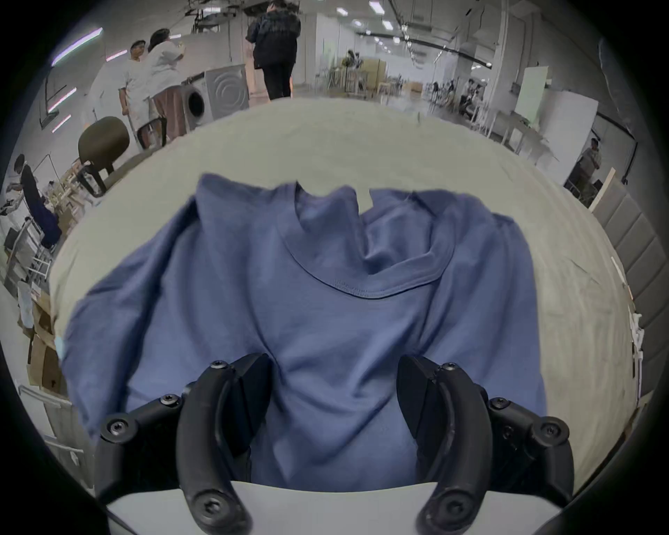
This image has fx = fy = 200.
- Depth of the point at (449, 138) from the viewer? [cm]
- About 37.0cm
- Quick one: depth of the point at (226, 141)? [cm]
- About 29.5cm
- Which is closest to the camera between the point at (379, 336) and the point at (173, 247)?
- The point at (379, 336)
- What depth would a depth sensor at the camera report for the point at (245, 341)? [cm]
- About 13.3cm
- For this image, is the camera closer to the point at (433, 271) or not, when compared with the point at (318, 417)?
- No
- how far between the point at (173, 247) and the point at (226, 141)
[cm]
- About 26.4cm
